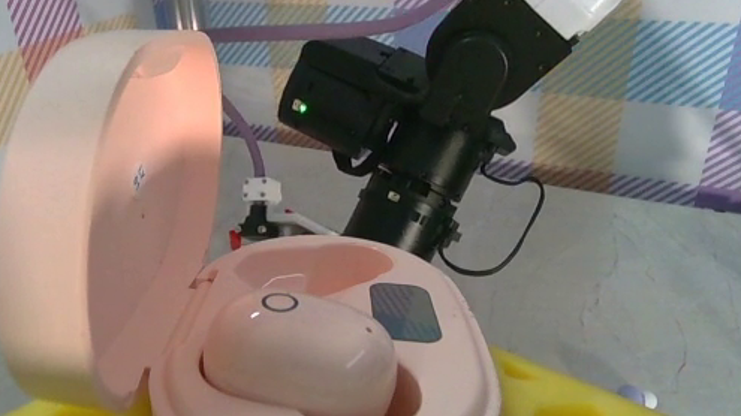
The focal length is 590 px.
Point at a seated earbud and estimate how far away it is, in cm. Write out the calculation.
Location: (309, 353)
Edges: (211, 324), (394, 384)
Apparent size = √((394 − 211)² + (384 − 324)²) = 193 px
Real size ≈ 2.1 cm
Distance = focal length × real size / apparent size = 590 × 2.1 / 193 = 6.4 cm
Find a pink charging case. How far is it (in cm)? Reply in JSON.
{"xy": [77, 217], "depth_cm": 4.7}
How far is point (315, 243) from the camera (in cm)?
9.7
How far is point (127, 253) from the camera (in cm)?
7.9
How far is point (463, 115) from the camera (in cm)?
31.1
